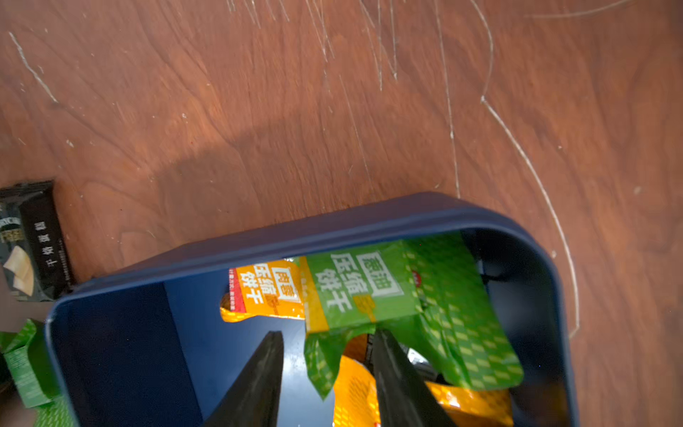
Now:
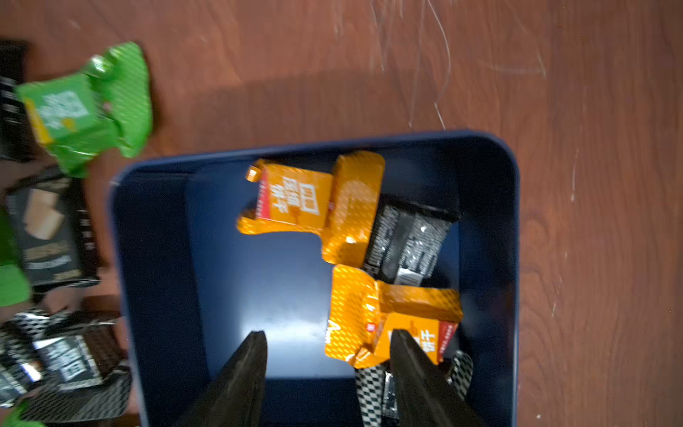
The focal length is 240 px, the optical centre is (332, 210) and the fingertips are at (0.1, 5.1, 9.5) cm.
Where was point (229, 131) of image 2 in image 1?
[225, 199]
